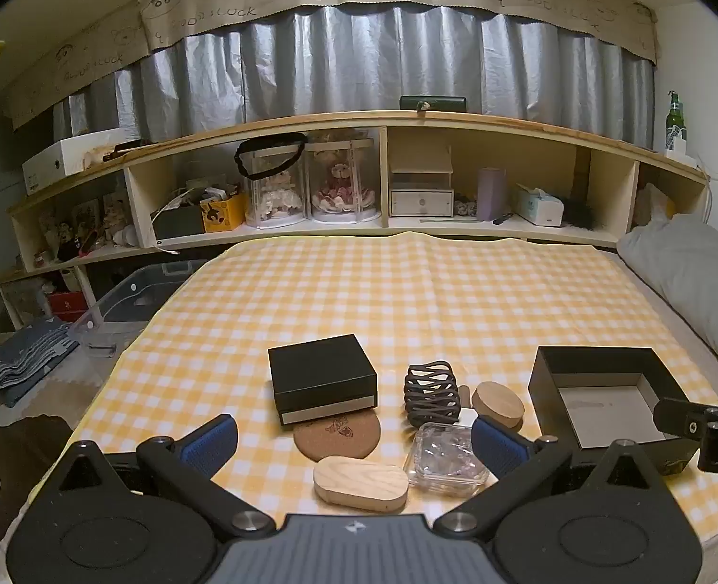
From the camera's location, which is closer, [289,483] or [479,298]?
[289,483]

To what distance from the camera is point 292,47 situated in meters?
0.901

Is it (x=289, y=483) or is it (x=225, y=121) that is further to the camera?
(x=225, y=121)

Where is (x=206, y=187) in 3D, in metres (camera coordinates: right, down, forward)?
(-0.433, -0.310, 0.927)

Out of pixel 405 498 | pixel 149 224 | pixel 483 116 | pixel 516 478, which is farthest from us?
pixel 149 224

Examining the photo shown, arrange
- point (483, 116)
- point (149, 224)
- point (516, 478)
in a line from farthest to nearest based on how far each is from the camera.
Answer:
1. point (149, 224)
2. point (483, 116)
3. point (516, 478)

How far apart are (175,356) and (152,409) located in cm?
10.5

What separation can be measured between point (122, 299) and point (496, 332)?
919 millimetres

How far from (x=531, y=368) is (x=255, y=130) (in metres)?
0.746

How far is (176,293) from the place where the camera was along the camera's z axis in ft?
2.090

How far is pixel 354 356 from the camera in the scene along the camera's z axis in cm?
41.3

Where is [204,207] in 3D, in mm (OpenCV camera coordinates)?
(-423, -243, 899)

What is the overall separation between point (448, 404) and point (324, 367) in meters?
0.145

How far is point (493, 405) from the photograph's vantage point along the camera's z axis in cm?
36.9

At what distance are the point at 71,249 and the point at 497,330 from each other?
1317 mm

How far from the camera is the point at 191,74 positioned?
920 millimetres

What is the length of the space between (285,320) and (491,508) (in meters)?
0.526

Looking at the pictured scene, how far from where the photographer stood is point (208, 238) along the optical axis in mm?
897

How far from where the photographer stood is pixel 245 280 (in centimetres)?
67.9

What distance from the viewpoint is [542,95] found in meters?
0.910

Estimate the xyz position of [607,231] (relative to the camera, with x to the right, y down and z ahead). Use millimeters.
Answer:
(740, -206, 865)

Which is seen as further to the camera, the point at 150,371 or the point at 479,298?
the point at 479,298

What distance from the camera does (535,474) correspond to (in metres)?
0.069
